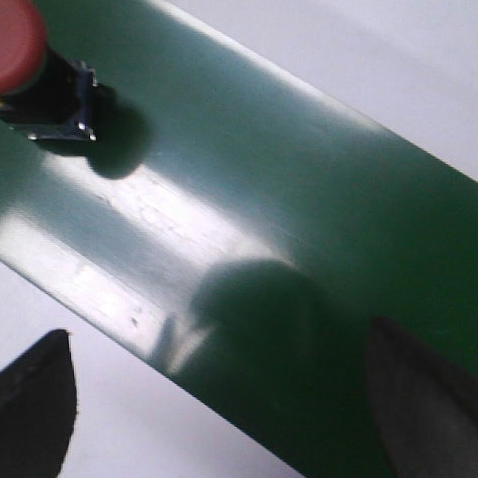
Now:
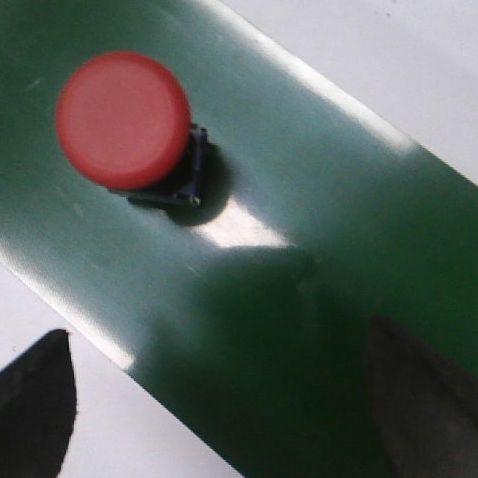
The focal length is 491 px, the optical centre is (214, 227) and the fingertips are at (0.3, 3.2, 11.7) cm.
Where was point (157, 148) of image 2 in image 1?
[15, 57]
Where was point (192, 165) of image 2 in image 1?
[74, 92]
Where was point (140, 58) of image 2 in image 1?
out of view
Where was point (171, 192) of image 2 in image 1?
[61, 120]
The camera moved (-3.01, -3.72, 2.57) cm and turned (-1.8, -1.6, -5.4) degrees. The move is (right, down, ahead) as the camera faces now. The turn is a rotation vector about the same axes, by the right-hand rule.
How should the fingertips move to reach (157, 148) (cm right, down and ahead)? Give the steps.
Match in image 1: (15, 57)
Lens distortion: small
With the camera's turn undone = (15, 57) rotated by (1.8, 1.6, 5.4) degrees = (46, 24)
Shift in y = 24 - 148 = -124 px
Pixels from centre = 24 - 227 = -203 px
Depth = (focal length * move down - pixels from centre * move ahead) / shift = (491 * (-3.72) - (-203) * 2.57) / (-124) = (-1826.52 - (-521.71)) / (-124) = -1304.81 / (-124) = 10.5 cm
Right of the camera = (x - centre x) * depth / focal length = (157 - 214) * 10.5 / 491 = -1.2 cm
Down from the camera = (y - centre y) * depth / focal length = (148 - 227) * 10.5 / 491 = -1.7 cm
Offset = (right, down, depth) - fingertips = (-1.2, -1.7, 10.5) - (0.3, 3.2, 11.7) = (-1.5, -4.9, -1.2) cm
Would closing now pinch that exact spot? no
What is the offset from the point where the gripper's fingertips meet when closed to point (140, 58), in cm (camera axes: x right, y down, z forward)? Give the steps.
Match in image 1: out of view, so can't triangulate
Estimated depth ~ 11.1 cm
Right of the camera = (x - centre x) * depth / focal length = (140 - 214) * 11.1 / 491 = -1.7 cm
Down from the camera = (y - centre y) * depth / focal length = (58 - 227) * 11.1 / 491 = -3.8 cm
Offset = (right, down, depth) - fingertips = (-1.7, -3.8, 11.1) - (0.3, 3.2, 11.7) = (-2.0, -7.0, -0.6) cm
Would closing now pinch that exact spot? no
